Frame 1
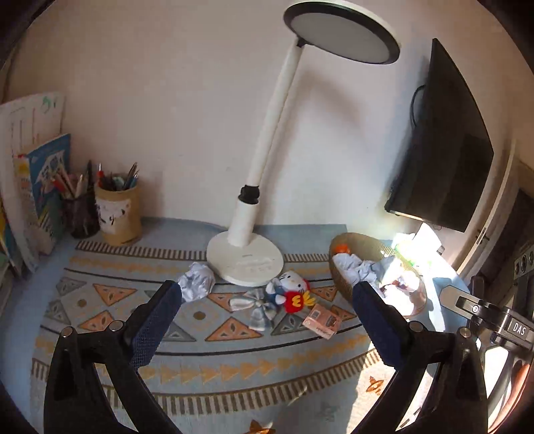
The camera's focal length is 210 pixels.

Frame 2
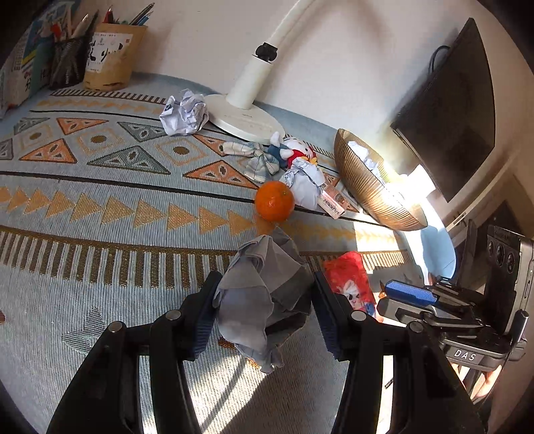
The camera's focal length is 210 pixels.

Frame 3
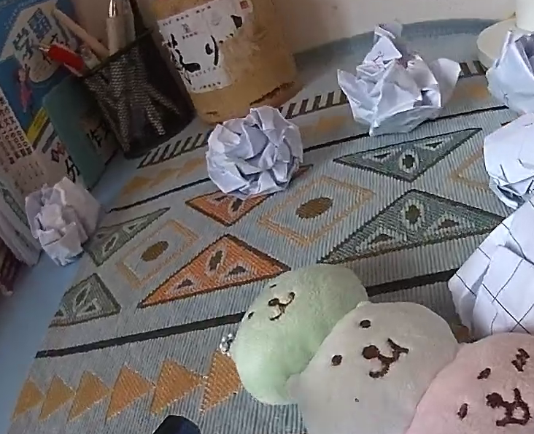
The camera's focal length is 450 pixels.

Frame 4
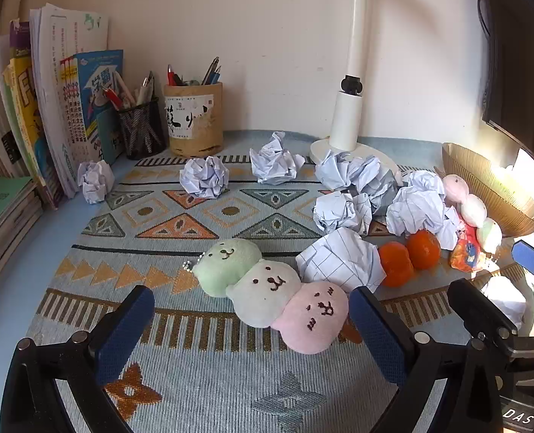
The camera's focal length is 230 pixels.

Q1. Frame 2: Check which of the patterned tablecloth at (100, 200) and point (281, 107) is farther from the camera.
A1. Point (281, 107) is farther.

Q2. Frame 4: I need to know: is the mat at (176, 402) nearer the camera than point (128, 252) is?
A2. Yes

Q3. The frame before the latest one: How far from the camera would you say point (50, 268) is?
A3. It's roughly 321 mm from the lens.

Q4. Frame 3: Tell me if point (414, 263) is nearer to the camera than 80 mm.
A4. No

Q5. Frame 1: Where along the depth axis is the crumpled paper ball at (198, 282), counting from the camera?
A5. Maybe 285 mm.

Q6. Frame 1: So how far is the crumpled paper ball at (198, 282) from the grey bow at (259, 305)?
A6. 105 mm or so.

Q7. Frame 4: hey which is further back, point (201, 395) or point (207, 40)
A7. Point (207, 40) sits farther back.

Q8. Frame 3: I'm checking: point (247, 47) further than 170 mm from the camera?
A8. Yes

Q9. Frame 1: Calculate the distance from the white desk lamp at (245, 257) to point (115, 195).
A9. It's about 278 mm.

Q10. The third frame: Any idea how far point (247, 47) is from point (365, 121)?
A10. I'd say 139 mm.

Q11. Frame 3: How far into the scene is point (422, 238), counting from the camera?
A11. About 184 mm.

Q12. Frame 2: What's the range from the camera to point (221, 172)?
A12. Roughly 217 mm from the viewpoint.

